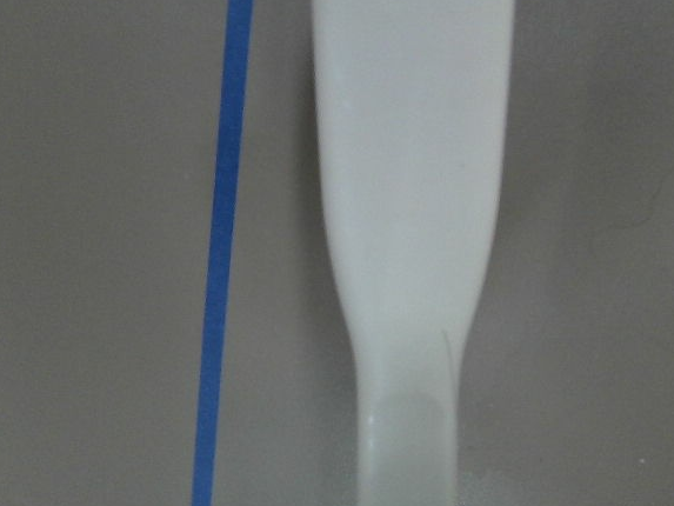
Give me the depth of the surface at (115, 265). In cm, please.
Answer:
24.7
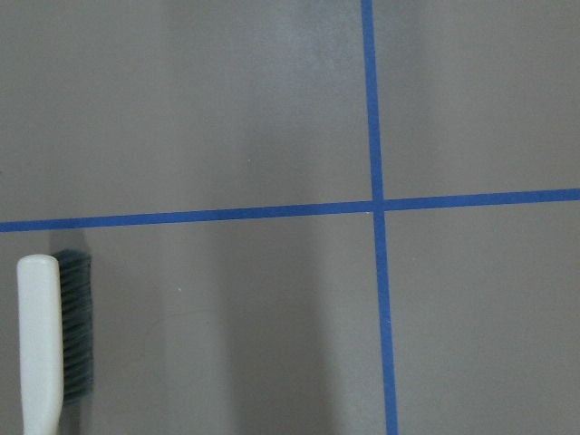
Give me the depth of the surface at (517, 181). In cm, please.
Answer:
35.9
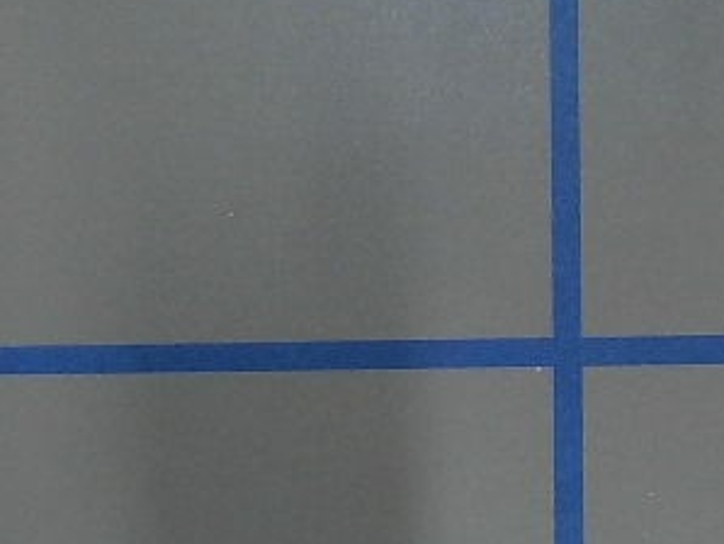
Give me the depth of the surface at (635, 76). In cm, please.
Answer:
38.4
